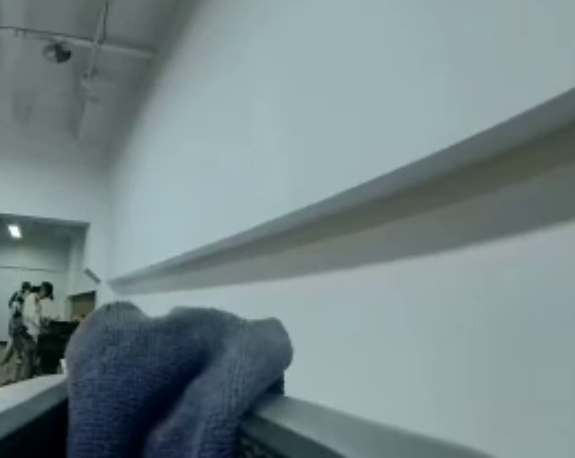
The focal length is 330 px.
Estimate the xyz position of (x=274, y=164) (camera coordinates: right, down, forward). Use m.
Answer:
(-0.035, -0.195, 1.026)

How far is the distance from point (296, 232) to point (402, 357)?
0.52 meters

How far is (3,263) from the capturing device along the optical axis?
11.758ft

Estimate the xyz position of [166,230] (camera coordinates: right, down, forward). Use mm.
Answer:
(-630, 8, 1695)

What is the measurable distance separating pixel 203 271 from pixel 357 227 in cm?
95.0

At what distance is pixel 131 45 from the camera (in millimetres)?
2066

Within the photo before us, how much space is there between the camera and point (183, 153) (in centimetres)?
158.4

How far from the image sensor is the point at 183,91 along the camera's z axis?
5.445 feet

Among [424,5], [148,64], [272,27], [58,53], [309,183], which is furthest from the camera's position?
[148,64]

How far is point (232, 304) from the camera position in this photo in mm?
1434

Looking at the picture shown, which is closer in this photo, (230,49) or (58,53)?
(230,49)

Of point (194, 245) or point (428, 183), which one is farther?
point (194, 245)

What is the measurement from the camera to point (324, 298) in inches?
41.27

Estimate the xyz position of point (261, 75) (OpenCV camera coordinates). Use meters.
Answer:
(-0.064, -0.519, 1.104)

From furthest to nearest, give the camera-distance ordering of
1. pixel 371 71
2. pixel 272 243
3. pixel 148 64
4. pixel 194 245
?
1. pixel 148 64
2. pixel 194 245
3. pixel 272 243
4. pixel 371 71

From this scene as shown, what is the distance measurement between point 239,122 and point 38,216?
2753 mm

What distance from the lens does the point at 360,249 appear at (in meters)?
0.97

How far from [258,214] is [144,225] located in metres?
1.28

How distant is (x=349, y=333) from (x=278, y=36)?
0.92 meters

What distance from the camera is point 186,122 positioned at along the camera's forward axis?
1606mm

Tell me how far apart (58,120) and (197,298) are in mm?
2768

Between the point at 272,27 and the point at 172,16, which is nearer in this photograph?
the point at 272,27

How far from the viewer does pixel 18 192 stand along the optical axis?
2.60 m
